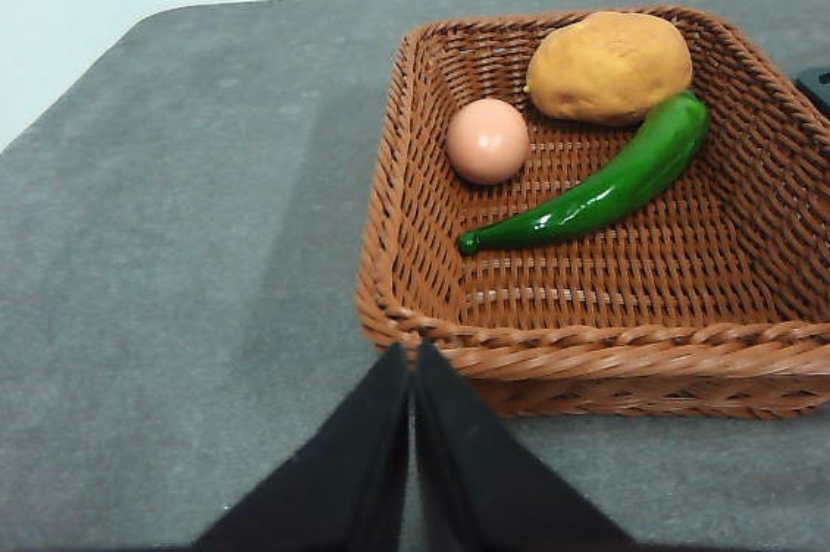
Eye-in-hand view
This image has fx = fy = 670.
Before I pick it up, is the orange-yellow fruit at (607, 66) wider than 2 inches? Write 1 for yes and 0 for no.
1
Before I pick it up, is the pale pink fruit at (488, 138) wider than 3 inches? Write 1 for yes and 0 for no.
0
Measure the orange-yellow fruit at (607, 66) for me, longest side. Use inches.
3.6
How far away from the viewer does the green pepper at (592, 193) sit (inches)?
12.2
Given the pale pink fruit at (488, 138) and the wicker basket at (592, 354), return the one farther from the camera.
pale pink fruit
